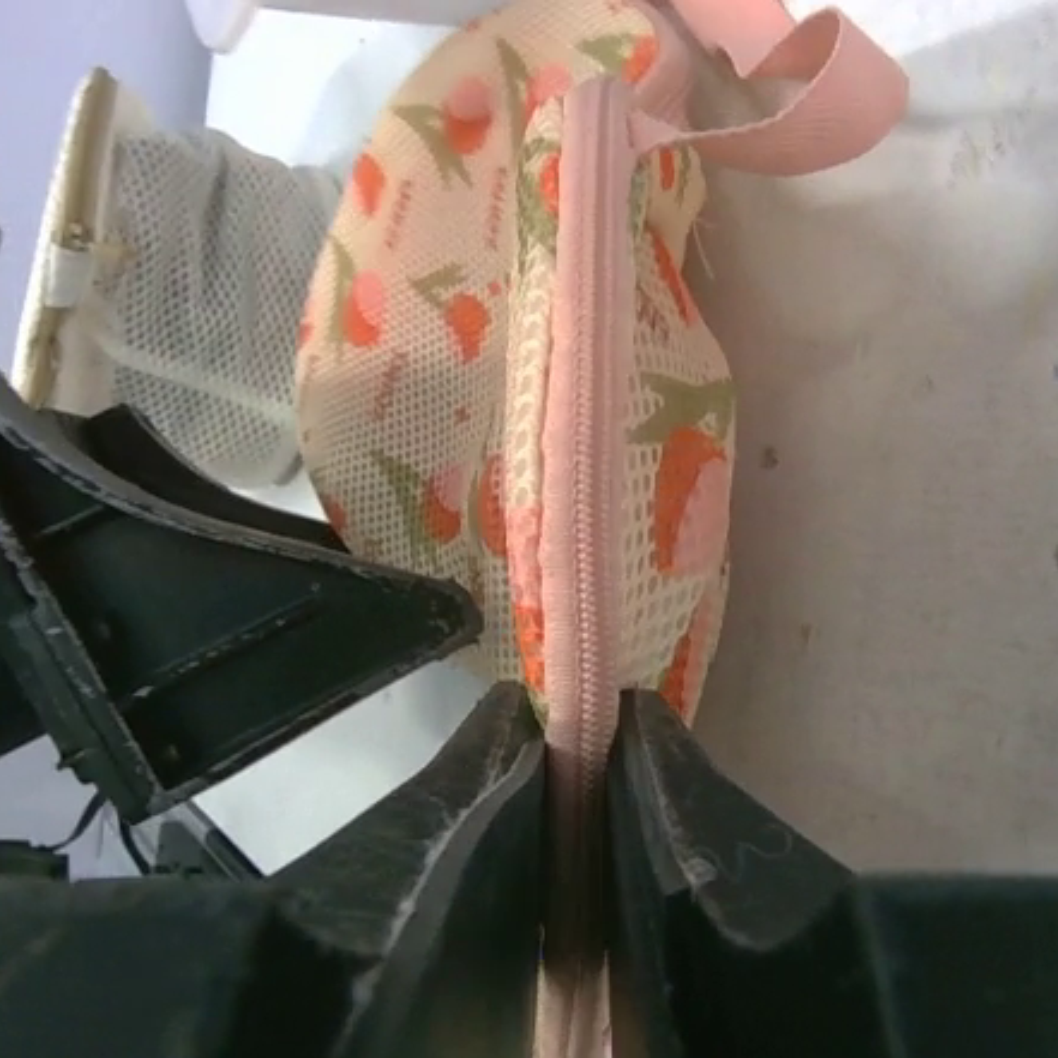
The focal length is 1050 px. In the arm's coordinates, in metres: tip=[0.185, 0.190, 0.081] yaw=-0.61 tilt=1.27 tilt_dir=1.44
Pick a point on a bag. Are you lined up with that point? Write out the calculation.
Bag: pixel (548, 485)
Spot straight below the gripper: (937, 707)
Gap right in the image: about 0.022 m, ignoring height (the point only appears left of the landing spot because of the viewpoint)
Gap up in the image: about 0.025 m
Image right, in the arm's axes = (cos(yaw), sin(yaw)) = (cos(-0.61), sin(-0.61)) = (0.820, -0.573)
Image up, in the arm's axes = (-sin(yaw), cos(yaw)) = (0.573, 0.820)
Move = gap right * image right + gap up * image up = 0.022 * (0.820, -0.573) + 0.025 * (0.573, 0.820) = (0.032, 0.008) m
Goal = tip + move = (0.185, 0.190) + (0.032, 0.008) = (0.217, 0.198) m
Length of the move = sqrt(0.032^2 + 0.008^2) = 0.033 m
Lined up (within 0.02 m)? 0.033 >= 0.02, so no
